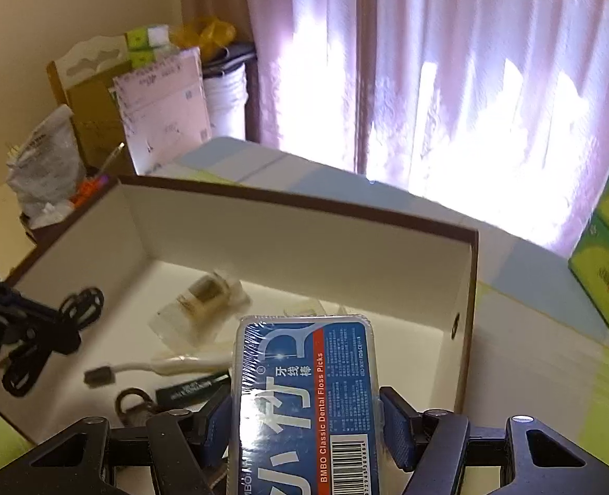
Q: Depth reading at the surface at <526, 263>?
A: 40.9 centimetres
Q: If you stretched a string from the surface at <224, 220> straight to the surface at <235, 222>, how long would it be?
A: 1.0 centimetres
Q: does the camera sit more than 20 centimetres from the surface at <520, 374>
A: Yes
